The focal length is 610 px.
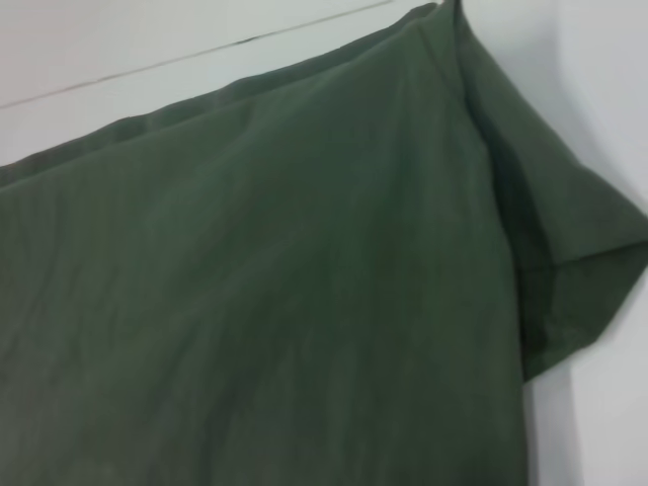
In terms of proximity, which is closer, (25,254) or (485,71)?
(485,71)

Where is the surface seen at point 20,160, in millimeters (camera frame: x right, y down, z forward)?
(-212, -59, 427)

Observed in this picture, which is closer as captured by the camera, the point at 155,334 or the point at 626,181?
the point at 626,181

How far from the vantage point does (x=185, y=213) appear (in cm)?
32.8

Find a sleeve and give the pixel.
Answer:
(567, 254)

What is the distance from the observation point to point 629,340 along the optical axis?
22.3cm

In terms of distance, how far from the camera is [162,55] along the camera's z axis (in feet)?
1.358

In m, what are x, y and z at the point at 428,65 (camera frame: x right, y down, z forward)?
(0.049, -0.089, 0.303)

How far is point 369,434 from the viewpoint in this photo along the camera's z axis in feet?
0.788

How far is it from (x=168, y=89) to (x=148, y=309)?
0.512ft

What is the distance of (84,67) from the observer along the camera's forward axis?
0.448 metres

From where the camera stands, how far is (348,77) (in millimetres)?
323

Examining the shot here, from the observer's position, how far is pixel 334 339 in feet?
0.869

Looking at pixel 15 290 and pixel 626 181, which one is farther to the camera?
pixel 15 290

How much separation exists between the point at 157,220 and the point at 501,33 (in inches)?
8.00

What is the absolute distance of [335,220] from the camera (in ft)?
0.948

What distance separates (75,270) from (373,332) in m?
0.187

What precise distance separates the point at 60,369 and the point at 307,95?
0.193m
